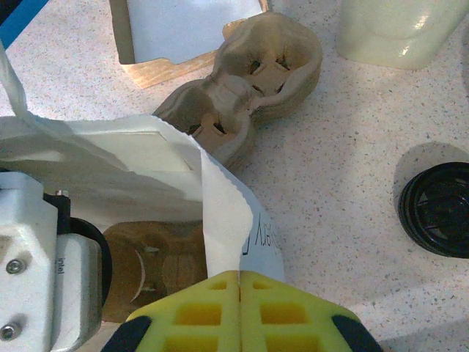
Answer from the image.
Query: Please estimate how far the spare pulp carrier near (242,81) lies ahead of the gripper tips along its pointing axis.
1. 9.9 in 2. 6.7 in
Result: 1.
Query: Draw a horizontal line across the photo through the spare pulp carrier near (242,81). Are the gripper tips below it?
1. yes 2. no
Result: 1.
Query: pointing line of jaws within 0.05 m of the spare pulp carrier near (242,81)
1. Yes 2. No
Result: 1.
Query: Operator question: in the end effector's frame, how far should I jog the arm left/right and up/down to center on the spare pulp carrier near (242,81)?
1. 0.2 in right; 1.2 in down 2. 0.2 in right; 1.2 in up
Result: 2.
